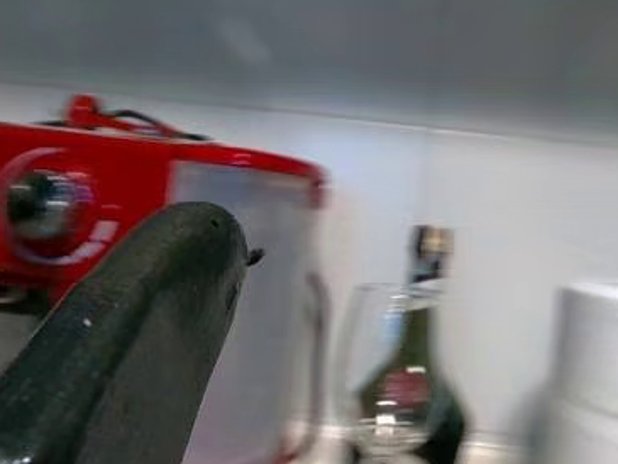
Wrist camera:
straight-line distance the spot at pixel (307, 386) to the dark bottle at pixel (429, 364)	5.4in
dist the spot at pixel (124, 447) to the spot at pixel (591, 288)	16.1in
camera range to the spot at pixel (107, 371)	2.6in
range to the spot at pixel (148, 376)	2.8in
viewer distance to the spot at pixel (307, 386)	24.4in
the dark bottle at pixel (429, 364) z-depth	20.6in
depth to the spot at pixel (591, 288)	16.7in
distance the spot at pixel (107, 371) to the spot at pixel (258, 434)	16.8in
